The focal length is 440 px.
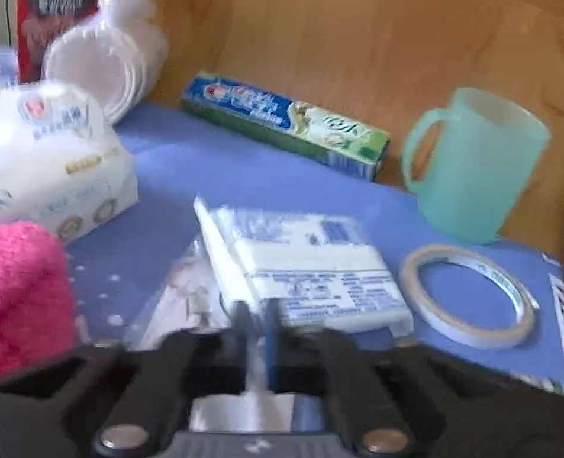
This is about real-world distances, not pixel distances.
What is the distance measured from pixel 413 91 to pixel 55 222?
30.8cm

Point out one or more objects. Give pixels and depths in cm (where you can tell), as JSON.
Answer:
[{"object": "toothpaste box", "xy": [287, 121], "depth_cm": 38.2}, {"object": "teal cup", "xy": [473, 163], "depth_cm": 27.9}, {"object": "pink cloth", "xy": [2, 294], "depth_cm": 13.2}, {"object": "flat white packet", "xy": [302, 266]}, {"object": "tape ring", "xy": [467, 296]}]

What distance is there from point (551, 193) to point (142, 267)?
1.104 ft

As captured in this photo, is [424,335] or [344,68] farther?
[344,68]

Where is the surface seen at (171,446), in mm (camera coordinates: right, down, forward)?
(-16, 32, 58)

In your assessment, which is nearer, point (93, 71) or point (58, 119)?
point (58, 119)

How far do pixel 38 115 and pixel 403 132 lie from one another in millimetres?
303

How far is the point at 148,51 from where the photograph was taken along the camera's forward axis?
1.265ft

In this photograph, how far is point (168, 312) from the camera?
20.8 cm

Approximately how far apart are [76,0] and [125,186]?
0.243 m

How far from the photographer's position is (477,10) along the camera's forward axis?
1.021 ft

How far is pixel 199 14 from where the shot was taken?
1.359 feet

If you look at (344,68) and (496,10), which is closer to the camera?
(496,10)

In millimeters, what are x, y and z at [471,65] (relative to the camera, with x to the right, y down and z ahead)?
(165, -138, 337)

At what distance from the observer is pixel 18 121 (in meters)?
0.196

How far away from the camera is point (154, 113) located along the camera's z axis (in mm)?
405

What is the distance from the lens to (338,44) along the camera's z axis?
0.374 m

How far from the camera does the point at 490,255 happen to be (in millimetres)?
314
